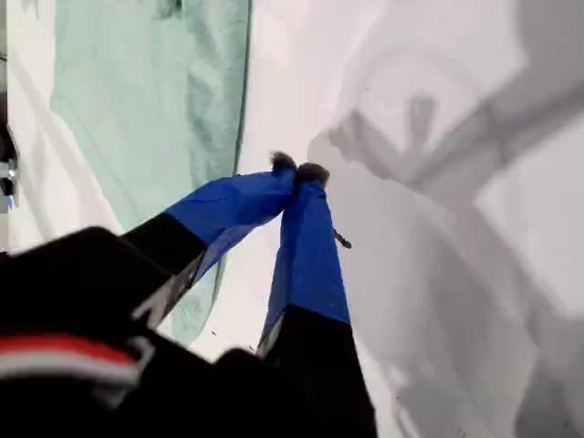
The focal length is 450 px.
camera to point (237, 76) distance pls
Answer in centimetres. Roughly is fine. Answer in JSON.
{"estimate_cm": 20}
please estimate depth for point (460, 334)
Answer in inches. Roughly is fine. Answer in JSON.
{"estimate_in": 6}
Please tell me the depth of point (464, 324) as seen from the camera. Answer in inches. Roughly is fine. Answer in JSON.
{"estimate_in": 6}
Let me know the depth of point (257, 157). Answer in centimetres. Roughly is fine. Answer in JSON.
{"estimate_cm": 21}
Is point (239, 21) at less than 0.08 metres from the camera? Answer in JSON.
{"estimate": false}
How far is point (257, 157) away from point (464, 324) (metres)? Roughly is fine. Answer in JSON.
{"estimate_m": 0.11}
